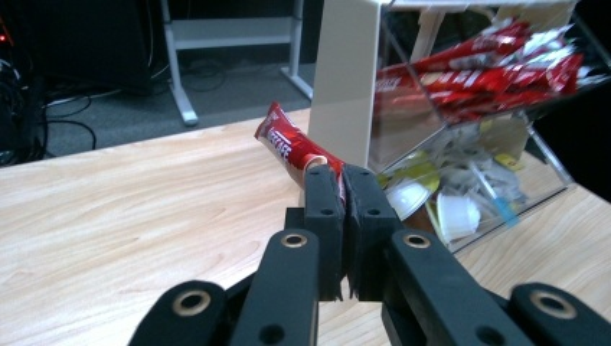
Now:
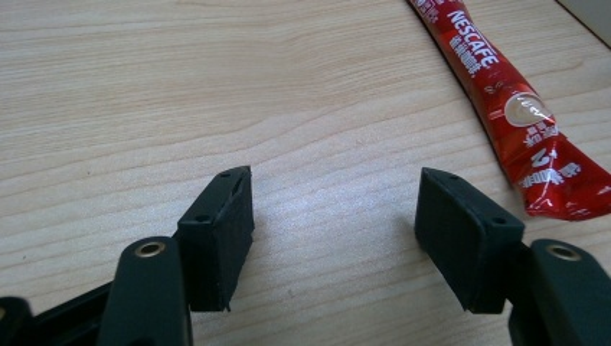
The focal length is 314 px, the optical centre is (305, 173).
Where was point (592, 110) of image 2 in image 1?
[344, 324]
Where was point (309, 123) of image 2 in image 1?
out of view
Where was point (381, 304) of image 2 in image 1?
out of view
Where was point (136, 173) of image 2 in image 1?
out of view
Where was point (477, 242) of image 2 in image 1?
on the gripper
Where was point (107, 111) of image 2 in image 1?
out of view
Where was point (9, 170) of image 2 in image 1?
out of view
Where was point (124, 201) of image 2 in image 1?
out of view
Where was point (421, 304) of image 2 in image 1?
out of view
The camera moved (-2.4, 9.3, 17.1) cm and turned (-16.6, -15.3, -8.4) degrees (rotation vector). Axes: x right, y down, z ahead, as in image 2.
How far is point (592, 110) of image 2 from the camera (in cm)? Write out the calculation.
In image 1: (344, 324)
Lens distortion: small
With the camera's turn undone = (344, 324) rotated by (16.6, 15.3, 8.4) degrees = (410, 238)
Shift in x = 410 − 592 = -182 px
Pixels from centre = 410 − 305 = 105 px
Depth = (focal length × move right − pixels from centre × move ahead) / shift = (314 × (-2.4) − 105 × 17.1) / (-182) = (-753.6 − 1795.5) / (-182) = -2549.1 / (-182) = 14.0 cm
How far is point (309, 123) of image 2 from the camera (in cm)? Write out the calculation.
In image 1: out of view, so can't triangulate
Depth ≈ 13.3 cm
